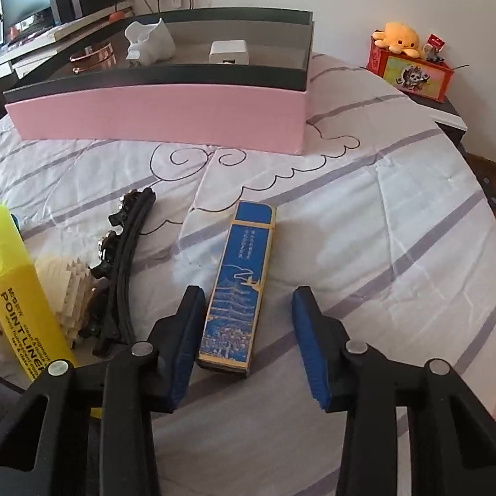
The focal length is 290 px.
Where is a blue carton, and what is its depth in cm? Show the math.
Position in the image: (240, 281)
Opposite edges: (215, 282), (262, 291)
Span in pixels = sqrt((262 - 215)^2 + (291 - 282)^2) = 48 px
Physical span: about 1.8 cm
Distance = focal length * physical span / span in pixels = 290 * 1.8 / 48 = 10.9 cm
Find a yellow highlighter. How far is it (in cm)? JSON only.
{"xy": [30, 325], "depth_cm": 7.7}
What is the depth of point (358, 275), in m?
0.13
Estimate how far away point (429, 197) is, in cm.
15.7
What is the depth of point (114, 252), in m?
0.13
